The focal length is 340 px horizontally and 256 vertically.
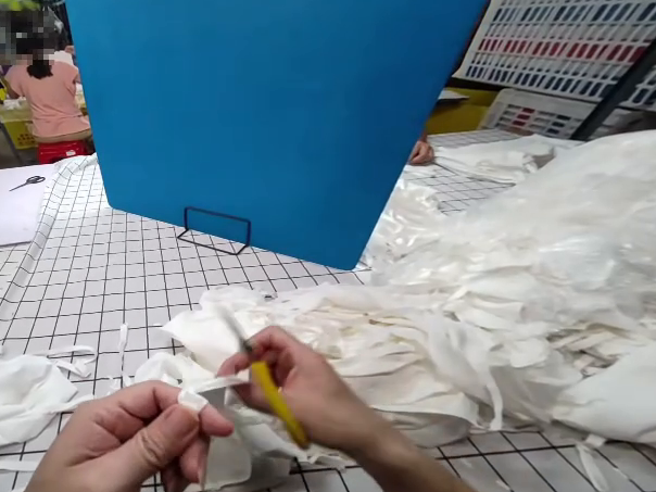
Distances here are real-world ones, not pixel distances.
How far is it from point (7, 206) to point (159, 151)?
528 millimetres

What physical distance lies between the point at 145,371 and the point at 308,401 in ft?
0.84

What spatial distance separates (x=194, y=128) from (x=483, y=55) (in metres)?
1.55

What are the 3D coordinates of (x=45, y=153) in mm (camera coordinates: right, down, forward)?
(-1702, -795, 1665)

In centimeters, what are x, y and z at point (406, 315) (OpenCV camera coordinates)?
(9.2, 12.3, 57.7)

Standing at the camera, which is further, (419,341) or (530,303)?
(530,303)

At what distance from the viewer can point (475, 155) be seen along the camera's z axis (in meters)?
1.16

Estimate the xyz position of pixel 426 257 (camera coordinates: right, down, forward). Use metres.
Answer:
(0.140, 0.020, 0.690)

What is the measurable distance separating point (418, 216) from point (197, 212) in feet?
1.44

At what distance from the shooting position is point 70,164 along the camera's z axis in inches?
34.59

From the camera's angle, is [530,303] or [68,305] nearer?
[68,305]

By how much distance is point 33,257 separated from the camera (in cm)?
53.9

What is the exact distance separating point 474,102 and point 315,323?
5.952 feet

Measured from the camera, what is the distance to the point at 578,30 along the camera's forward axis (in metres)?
1.41

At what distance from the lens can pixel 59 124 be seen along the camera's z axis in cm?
156.1

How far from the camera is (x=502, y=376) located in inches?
20.05

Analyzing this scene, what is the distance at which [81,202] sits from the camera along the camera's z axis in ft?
2.41

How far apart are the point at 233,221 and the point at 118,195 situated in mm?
316

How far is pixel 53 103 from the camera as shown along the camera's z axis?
1475mm

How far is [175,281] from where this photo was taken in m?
0.59
